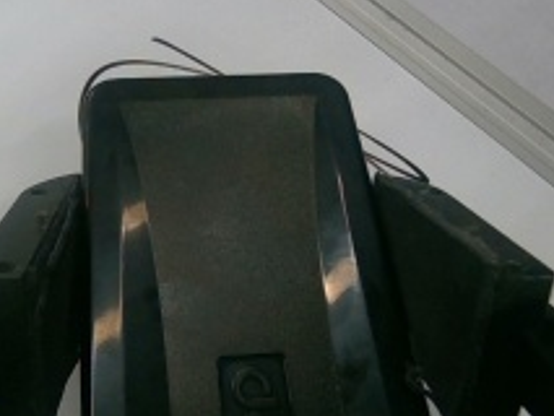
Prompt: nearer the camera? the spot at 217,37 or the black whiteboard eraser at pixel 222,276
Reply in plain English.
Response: Going with the black whiteboard eraser at pixel 222,276.

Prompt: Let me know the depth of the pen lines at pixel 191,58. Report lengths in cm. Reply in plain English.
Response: Approximately 14.5 centimetres.

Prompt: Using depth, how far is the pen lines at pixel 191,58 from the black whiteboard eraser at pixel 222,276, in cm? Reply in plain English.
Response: Just about 8.4 centimetres.

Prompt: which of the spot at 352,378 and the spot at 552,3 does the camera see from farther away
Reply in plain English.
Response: the spot at 552,3

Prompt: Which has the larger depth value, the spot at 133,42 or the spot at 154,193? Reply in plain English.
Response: That's the spot at 133,42.

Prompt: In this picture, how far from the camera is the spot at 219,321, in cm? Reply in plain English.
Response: It's roughly 7.5 centimetres from the lens.

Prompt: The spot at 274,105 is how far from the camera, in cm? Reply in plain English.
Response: Depth: 9.3 centimetres.

